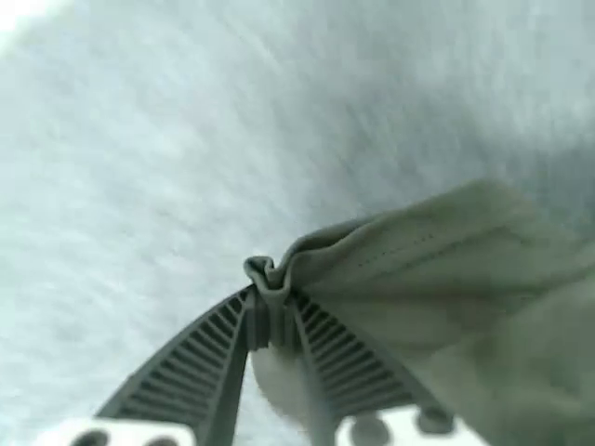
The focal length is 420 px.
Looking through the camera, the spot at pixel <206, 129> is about 10 inches away.
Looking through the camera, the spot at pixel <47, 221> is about 11 inches away.
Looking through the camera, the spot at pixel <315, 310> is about 5 inches away.
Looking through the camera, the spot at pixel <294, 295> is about 5 inches away.
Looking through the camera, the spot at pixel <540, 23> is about 9 inches away.
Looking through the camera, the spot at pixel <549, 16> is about 9 inches away.
